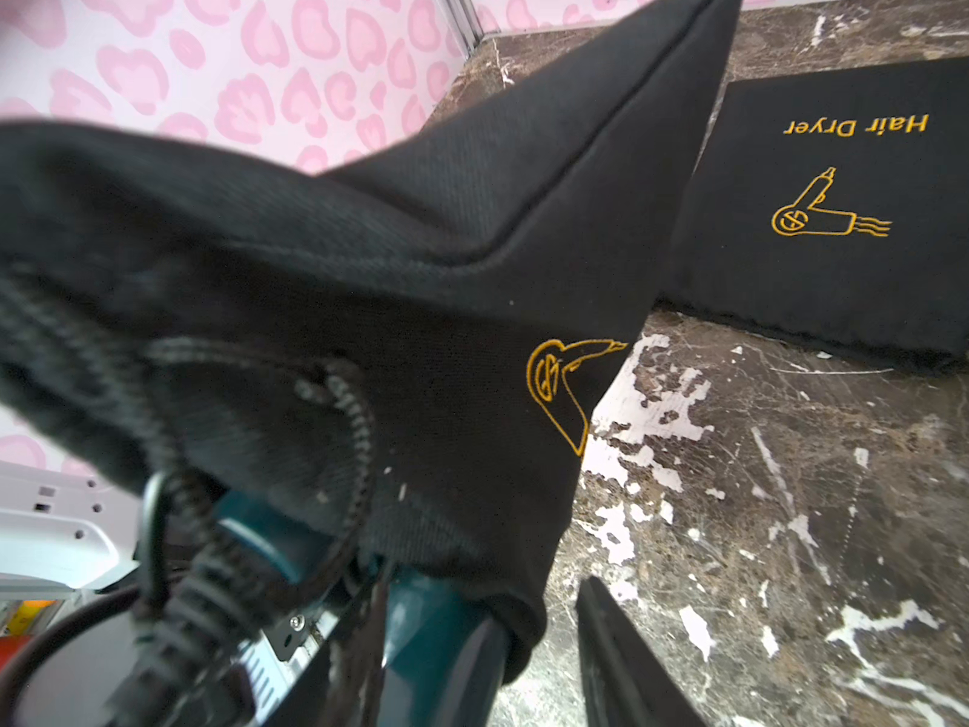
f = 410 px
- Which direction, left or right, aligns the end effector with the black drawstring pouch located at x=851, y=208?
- Right
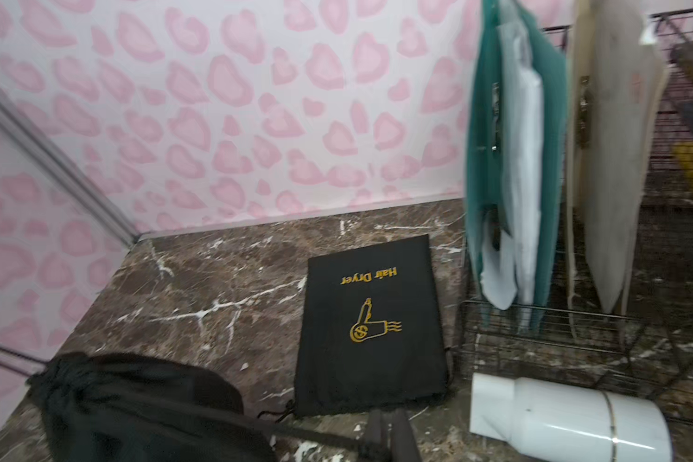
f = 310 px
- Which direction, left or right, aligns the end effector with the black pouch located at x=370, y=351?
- Left
